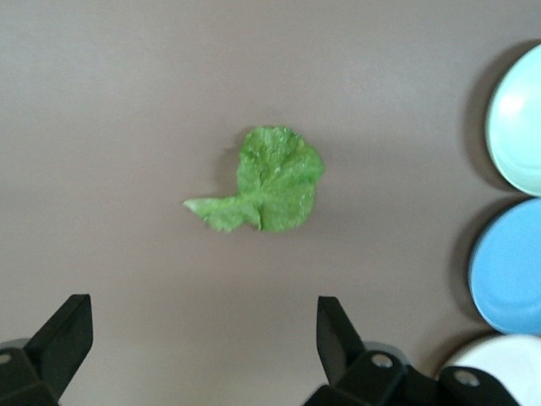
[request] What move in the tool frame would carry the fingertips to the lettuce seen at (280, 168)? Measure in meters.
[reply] Right by 0.073 meters, then up by 0.042 meters, then forward by 0.302 meters
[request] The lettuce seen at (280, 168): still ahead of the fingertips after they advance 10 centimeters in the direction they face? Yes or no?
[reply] Yes
